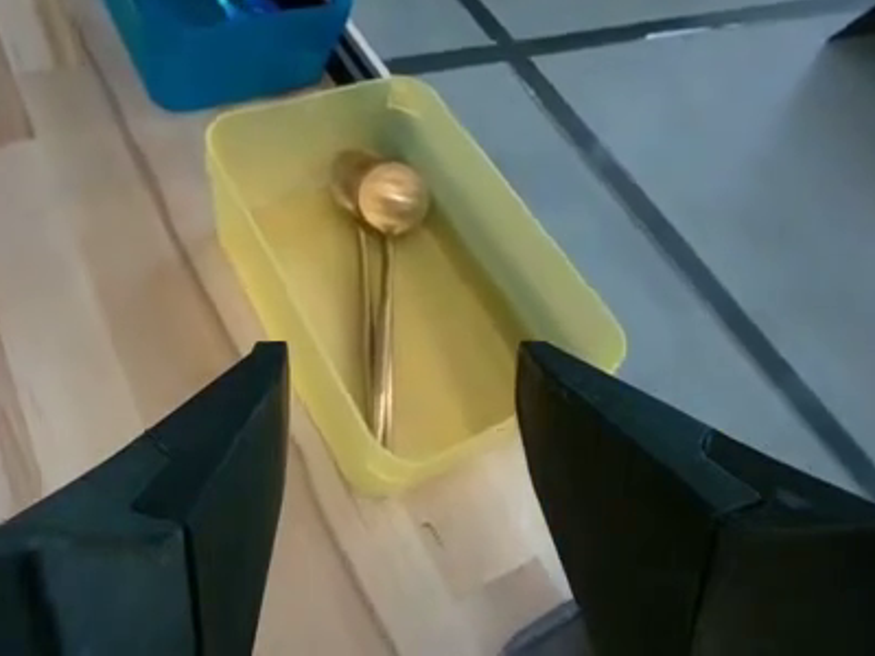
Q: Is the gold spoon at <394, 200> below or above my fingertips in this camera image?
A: Above.
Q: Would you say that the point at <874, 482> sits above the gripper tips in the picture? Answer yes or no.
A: No.
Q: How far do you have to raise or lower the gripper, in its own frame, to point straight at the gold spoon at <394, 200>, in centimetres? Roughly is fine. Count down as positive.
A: 5
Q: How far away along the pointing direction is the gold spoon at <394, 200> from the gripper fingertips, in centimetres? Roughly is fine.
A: 27
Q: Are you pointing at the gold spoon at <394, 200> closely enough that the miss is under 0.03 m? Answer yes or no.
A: No.
